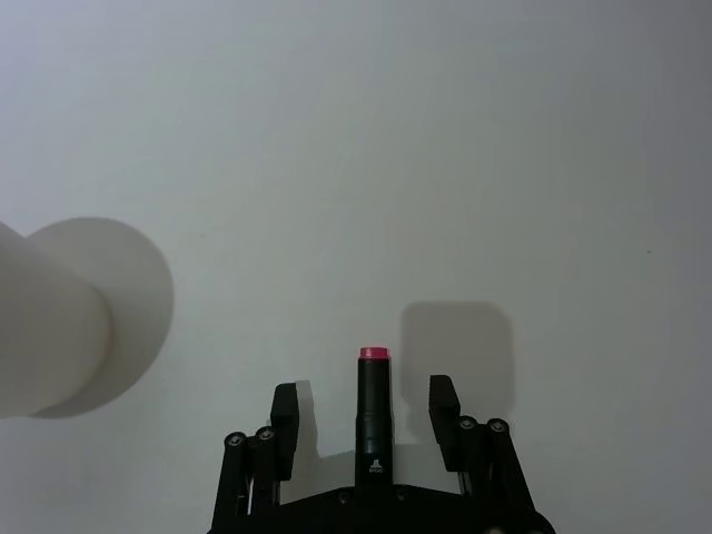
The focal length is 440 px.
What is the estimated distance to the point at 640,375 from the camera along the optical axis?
0.668 feet

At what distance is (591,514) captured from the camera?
0.188 m

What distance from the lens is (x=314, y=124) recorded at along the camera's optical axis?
0.230 m

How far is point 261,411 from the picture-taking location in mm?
193

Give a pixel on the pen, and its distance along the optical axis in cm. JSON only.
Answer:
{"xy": [375, 389], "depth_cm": 18.4}

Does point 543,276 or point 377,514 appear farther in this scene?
point 543,276

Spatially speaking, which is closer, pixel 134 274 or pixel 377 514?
pixel 377 514

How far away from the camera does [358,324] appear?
0.204 metres

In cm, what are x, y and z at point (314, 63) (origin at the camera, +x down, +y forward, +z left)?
(-11.1, 23.8, 2.2)

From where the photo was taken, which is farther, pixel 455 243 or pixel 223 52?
pixel 223 52

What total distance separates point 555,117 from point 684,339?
129 millimetres

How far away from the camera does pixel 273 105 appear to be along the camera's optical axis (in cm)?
23.2

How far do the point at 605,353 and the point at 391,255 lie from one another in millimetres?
111

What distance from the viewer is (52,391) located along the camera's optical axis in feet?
0.571

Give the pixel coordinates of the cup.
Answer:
[45,323]

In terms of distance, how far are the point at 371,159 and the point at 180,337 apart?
12.6 centimetres

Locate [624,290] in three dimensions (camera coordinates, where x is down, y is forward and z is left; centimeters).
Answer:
(1.2, 21.3, -13.2)

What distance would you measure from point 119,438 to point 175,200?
0.112m

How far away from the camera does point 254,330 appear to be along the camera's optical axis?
201mm
